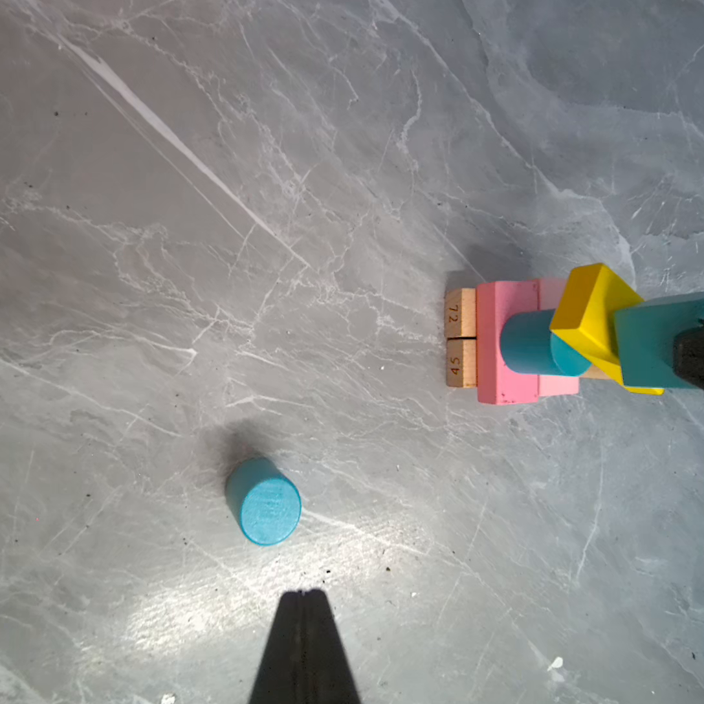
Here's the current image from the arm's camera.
Current distance from fingertips to the upright blue cylinder at (531, 343) (centimeters)? Number only.
16.8
